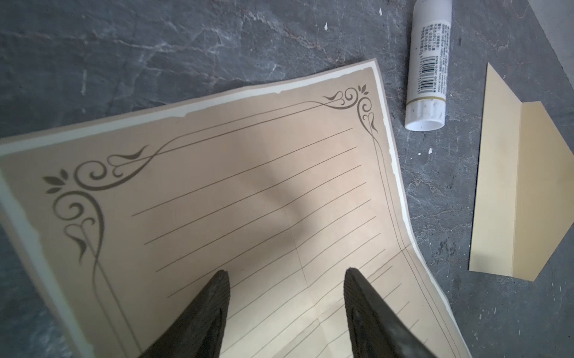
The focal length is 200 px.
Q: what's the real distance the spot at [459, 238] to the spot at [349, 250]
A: approximately 144 mm
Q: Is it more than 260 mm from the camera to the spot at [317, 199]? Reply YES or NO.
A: NO
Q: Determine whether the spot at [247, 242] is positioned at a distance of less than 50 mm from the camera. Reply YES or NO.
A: NO
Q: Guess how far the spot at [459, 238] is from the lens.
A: approximately 196 mm
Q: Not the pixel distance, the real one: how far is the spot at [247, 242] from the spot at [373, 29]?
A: approximately 163 mm
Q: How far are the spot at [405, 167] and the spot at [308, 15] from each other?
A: approximately 125 mm
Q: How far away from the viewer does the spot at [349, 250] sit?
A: approximately 132 mm
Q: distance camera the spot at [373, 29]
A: approximately 148 mm
